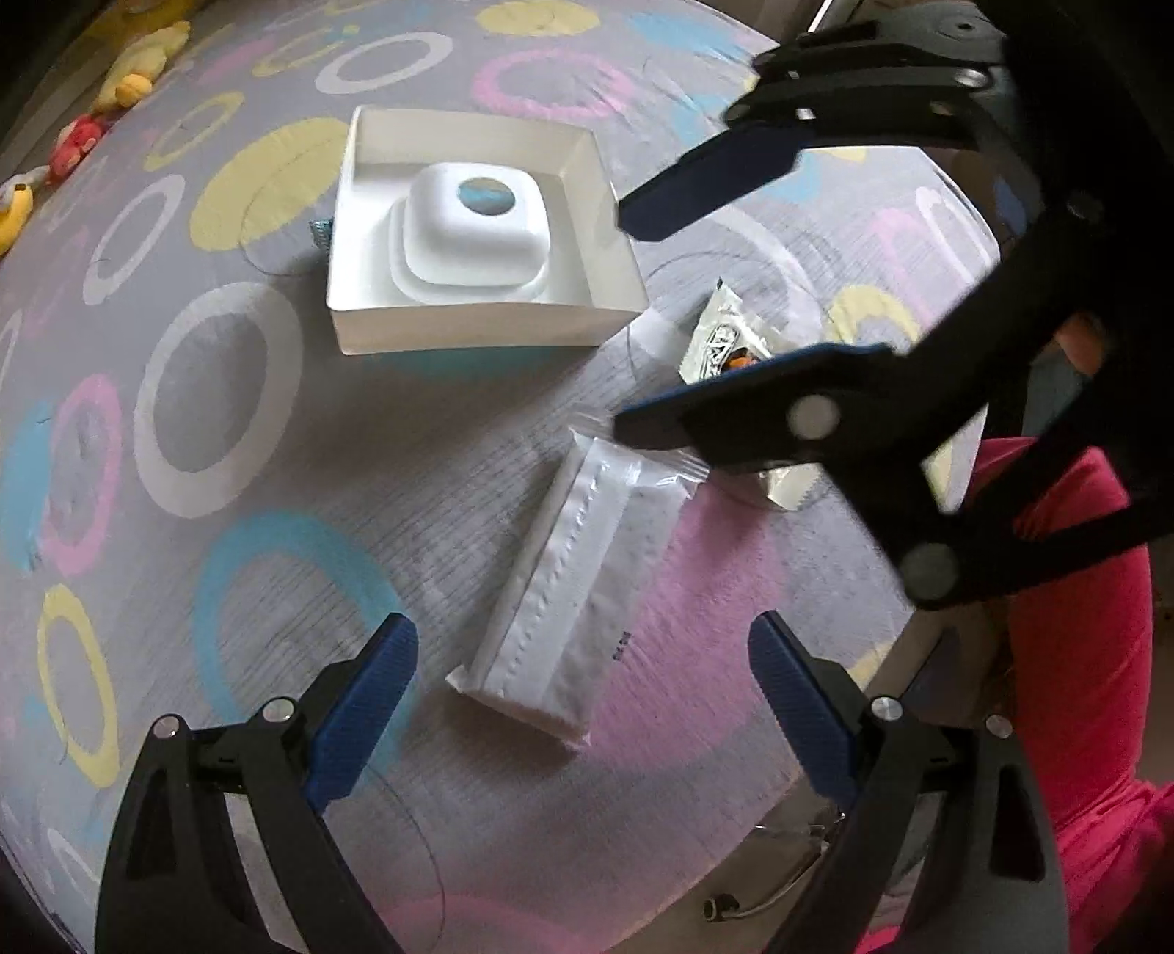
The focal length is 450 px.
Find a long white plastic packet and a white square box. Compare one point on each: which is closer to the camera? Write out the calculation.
Long white plastic packet: pixel (560, 624), depth ≈ 12.3 cm
White square box: pixel (593, 293), depth ≈ 16.4 cm
Comparison: 12.3 < 16.4
Closer to the camera: long white plastic packet
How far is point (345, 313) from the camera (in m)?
0.099
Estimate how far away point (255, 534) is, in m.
0.132
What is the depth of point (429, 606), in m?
0.136
